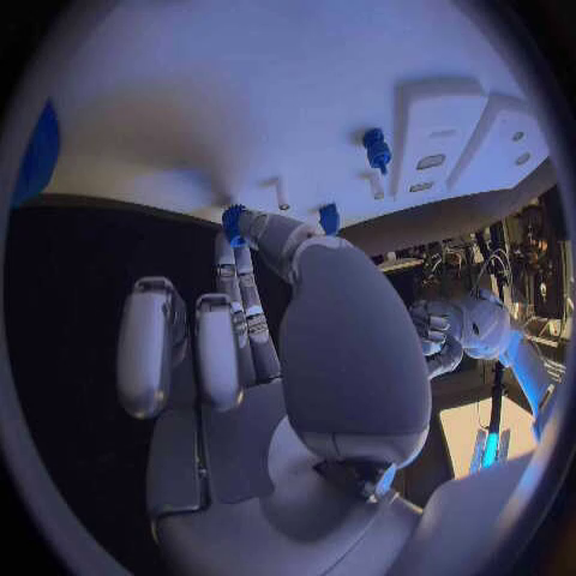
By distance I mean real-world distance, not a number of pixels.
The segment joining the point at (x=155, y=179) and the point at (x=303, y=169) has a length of 9.8cm.
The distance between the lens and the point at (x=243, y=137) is 6.8cm.
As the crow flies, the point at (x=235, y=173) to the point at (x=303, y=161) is 4.4cm.
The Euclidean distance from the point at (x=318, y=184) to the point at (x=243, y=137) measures 7.1cm.
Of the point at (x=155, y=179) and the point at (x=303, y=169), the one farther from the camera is the point at (x=303, y=169).
